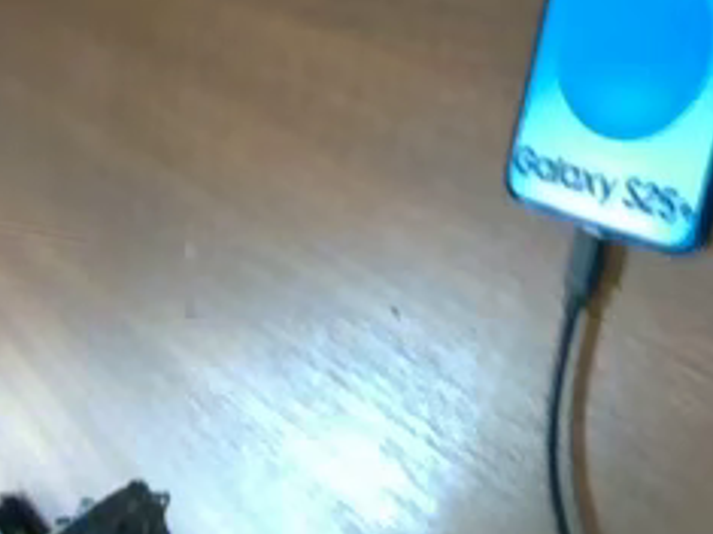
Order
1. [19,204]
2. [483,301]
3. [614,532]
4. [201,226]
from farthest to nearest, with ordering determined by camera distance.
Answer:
[19,204]
[201,226]
[483,301]
[614,532]

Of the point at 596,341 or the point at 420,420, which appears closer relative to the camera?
the point at 596,341

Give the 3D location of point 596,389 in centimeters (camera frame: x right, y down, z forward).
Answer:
(7.5, 3.8, 30.2)

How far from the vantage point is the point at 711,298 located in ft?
0.895

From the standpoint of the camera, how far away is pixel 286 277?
42.1cm

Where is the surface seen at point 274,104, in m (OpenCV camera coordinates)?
(-0.034, -0.071, 0.430)

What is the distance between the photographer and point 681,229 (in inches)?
10.69

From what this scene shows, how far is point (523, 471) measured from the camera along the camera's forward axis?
0.324m

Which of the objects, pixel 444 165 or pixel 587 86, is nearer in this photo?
pixel 587 86

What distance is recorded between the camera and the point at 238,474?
0.443 metres

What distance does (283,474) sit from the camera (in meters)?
0.419

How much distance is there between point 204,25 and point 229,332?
0.147 metres

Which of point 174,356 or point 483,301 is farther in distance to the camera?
point 174,356

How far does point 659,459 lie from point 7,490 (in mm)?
445

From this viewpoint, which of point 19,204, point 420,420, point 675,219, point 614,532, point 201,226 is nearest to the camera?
point 675,219

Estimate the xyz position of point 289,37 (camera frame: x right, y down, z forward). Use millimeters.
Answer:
(-28, -99, 424)

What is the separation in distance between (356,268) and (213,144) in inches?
4.55

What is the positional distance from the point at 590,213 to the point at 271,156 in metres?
0.175

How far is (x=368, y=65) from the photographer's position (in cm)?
38.6

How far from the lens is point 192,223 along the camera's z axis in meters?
0.474

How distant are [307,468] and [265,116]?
0.150m

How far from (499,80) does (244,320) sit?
0.169 meters

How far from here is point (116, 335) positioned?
524mm
